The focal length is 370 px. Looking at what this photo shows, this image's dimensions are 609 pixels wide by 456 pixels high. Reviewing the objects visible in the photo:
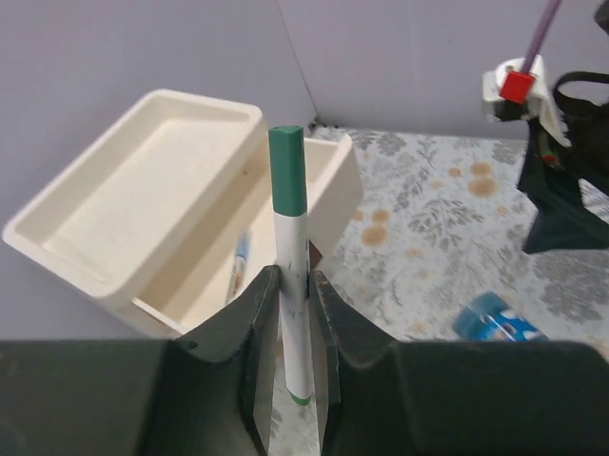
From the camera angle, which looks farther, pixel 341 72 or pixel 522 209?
pixel 341 72

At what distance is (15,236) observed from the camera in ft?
1.285

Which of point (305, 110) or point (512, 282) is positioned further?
point (305, 110)

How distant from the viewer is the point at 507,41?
542mm

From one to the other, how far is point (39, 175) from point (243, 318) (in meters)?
0.470

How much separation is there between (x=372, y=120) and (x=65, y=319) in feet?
2.136

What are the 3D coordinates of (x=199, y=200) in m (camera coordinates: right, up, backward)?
(-0.098, 0.031, -0.374)

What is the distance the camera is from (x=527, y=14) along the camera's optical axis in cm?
50.6

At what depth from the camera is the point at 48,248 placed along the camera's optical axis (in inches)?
16.38

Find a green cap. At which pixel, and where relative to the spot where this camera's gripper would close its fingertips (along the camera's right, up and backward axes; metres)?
[288,171], offset (-0.001, 0.038, 0.025)

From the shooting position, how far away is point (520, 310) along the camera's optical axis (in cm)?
44.2

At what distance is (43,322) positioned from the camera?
46.8 cm

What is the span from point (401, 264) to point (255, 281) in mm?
442

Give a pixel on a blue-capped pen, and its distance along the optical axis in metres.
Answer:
(241, 256), 0.424 metres

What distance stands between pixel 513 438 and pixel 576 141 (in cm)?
34.9

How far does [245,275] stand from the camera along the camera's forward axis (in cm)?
40.8

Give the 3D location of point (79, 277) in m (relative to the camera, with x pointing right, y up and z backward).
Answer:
(-0.201, -0.043, -0.342)

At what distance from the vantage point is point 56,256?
36.6 cm

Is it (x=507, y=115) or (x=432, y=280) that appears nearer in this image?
(x=507, y=115)
